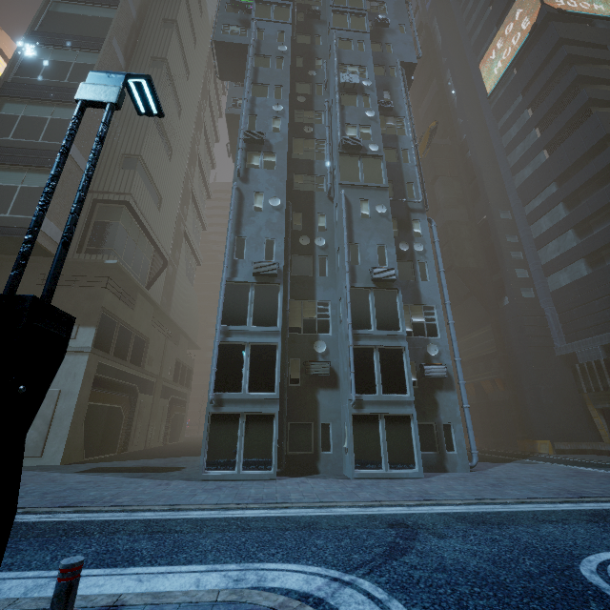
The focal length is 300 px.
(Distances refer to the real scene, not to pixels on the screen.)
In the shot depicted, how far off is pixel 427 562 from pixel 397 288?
39.5 ft

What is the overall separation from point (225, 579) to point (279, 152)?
18995 mm

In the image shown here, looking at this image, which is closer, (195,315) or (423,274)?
(423,274)

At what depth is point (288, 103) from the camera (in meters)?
19.8

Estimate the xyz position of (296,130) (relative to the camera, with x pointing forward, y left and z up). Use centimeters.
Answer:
(2112, 56, 1211)

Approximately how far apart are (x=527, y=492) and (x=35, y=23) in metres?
42.9

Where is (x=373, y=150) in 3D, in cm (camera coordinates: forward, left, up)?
(1895, -423, 962)

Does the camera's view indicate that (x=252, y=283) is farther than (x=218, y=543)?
Yes

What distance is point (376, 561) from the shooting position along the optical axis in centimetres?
502

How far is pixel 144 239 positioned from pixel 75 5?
20519mm

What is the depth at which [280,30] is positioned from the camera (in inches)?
890

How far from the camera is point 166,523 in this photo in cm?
689

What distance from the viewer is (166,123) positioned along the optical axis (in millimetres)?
28906

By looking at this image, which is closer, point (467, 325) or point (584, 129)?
point (584, 129)

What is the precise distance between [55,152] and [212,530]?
2450 centimetres

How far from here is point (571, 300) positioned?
25.8 meters

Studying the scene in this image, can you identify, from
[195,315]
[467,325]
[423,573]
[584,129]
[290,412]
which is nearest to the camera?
[423,573]

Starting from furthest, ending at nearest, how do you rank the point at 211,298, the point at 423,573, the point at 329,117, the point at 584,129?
the point at 211,298 > the point at 584,129 > the point at 329,117 > the point at 423,573

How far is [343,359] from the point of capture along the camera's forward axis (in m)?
14.5

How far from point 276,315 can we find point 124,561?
10456mm

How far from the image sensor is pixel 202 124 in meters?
41.6

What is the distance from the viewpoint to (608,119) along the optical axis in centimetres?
2397

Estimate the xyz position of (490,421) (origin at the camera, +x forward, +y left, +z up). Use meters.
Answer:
(29.11, -17.69, -11.14)
